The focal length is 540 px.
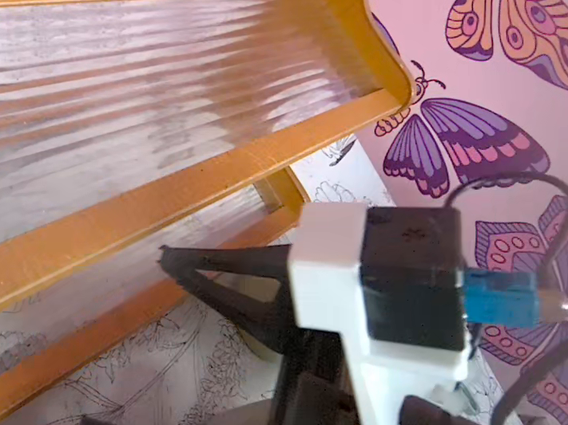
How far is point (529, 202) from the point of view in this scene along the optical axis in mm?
778

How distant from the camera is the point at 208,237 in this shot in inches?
19.68

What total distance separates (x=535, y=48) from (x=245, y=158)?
1.725 feet

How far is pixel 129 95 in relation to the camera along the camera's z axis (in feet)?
0.875

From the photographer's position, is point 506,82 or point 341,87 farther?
point 506,82

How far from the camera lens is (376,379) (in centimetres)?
20.2

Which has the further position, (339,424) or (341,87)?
(341,87)

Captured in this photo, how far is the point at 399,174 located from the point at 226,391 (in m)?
0.477

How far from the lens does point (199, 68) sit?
32.6cm

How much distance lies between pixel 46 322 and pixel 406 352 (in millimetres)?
242

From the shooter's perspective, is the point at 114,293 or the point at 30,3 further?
the point at 114,293

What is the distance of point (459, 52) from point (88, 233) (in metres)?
0.656

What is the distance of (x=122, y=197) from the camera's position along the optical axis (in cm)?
23.9

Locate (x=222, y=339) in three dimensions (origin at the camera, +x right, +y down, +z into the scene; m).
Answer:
(-0.053, 0.097, 0.462)

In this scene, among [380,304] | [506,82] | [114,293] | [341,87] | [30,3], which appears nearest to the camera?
[380,304]

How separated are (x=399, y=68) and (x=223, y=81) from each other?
211 millimetres

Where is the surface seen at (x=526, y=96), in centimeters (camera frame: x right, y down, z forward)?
(25.3, -13.0, 75.3)

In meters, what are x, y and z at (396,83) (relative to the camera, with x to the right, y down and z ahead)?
(0.085, -0.104, 0.513)

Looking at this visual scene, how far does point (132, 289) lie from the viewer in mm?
408

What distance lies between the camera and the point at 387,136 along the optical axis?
0.840m

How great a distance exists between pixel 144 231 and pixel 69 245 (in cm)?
4.2

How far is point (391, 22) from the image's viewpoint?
0.804 metres

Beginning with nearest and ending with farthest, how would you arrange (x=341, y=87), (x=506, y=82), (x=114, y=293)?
(x=114, y=293)
(x=341, y=87)
(x=506, y=82)
